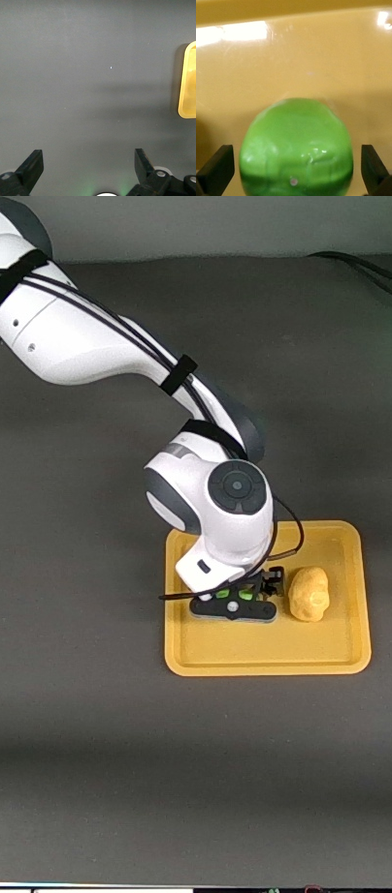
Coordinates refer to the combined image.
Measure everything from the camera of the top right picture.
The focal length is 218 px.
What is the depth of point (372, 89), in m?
0.183
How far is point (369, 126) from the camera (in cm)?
18.5
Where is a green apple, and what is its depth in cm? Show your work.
Location: (296, 151)
Edge pixels: (240, 154), (352, 154)
Span in pixels = 352 - 240 = 112 px
Actual span ≈ 6.7 cm
Distance from the camera = focal length · actual span / span in pixels = 218 · 6.7 / 112 = 13.0 cm
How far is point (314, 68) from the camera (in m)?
0.183
